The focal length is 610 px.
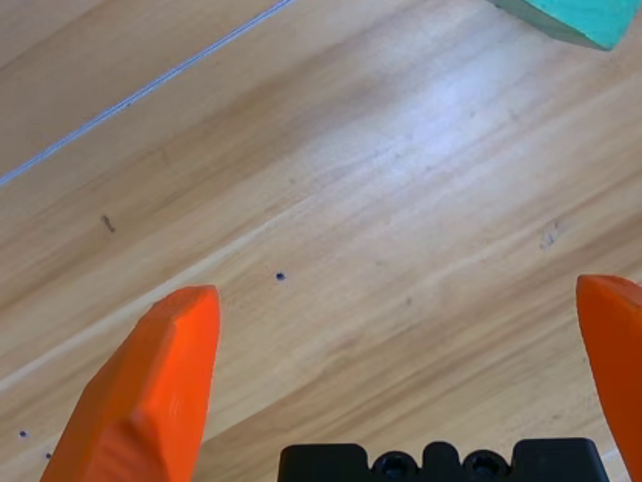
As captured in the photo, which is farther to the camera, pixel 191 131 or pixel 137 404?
pixel 191 131

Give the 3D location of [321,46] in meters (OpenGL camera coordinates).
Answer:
(0.000, 0.070, -0.223)

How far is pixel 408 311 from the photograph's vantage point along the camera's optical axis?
0.271 m

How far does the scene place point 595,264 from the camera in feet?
0.892

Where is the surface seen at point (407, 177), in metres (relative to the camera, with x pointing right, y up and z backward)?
(0.035, 0.025, -0.246)

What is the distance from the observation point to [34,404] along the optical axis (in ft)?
0.883

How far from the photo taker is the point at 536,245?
265mm

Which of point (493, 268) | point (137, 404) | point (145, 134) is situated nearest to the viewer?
point (137, 404)

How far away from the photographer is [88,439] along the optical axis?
3.44 inches

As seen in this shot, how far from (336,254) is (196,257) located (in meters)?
0.057

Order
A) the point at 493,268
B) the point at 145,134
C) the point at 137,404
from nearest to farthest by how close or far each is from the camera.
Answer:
the point at 137,404 → the point at 145,134 → the point at 493,268

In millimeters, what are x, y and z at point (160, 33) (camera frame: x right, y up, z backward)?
(-55, 72, -216)

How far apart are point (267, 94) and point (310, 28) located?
0.092ft

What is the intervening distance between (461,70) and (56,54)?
0.474ft

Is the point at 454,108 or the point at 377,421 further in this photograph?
the point at 377,421

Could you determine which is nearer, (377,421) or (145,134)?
(145,134)

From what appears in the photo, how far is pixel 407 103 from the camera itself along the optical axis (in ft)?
0.769

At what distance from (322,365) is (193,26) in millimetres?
152

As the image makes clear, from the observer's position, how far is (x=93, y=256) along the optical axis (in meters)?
0.245

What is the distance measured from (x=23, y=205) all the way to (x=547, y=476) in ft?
0.714

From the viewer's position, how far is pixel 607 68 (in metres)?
0.237

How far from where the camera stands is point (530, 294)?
275 millimetres

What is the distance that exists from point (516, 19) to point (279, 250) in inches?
5.05
